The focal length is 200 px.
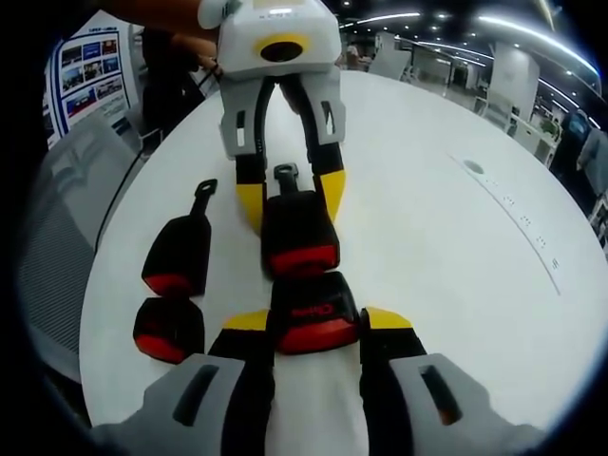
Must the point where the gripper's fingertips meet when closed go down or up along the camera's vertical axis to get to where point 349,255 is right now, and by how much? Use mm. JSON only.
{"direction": "up", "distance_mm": 38}

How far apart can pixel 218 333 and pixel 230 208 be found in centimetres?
13.2

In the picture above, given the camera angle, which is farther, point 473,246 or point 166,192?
point 166,192

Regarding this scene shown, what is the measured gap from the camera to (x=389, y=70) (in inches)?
39.68

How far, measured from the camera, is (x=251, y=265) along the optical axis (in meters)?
0.16

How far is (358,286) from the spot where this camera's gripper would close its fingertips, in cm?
4.2

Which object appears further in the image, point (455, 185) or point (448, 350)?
point (455, 185)

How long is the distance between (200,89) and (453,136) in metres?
1.19

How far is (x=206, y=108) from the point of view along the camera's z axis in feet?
2.00

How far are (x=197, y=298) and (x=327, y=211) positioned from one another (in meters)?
0.13

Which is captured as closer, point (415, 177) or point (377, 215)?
point (377, 215)

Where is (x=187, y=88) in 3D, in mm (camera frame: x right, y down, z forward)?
(-689, -782, 787)

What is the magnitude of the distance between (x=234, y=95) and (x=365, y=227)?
6.25 inches

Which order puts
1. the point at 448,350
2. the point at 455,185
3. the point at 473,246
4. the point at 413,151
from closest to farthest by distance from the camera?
1. the point at 448,350
2. the point at 473,246
3. the point at 455,185
4. the point at 413,151

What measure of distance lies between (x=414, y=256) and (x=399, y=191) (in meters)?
0.09

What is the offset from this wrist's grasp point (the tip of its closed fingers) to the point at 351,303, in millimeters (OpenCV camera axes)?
(22, -16, -14)

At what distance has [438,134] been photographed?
13.76 inches

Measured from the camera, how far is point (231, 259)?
0.534 feet

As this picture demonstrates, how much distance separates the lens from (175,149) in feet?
1.16

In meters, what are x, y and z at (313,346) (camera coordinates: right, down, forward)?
(0.002, 0.069, 0.101)

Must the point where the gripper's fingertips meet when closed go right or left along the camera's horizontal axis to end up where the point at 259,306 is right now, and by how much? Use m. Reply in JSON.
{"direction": "left", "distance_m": 0.039}

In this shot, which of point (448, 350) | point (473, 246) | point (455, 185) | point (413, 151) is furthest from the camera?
point (413, 151)

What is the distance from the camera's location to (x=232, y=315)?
129 mm

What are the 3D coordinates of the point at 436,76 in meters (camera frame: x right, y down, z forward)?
(2.833, -3.327, 2.830)

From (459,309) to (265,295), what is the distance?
15.7 cm

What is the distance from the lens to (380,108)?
443mm

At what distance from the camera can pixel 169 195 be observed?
23.5 centimetres
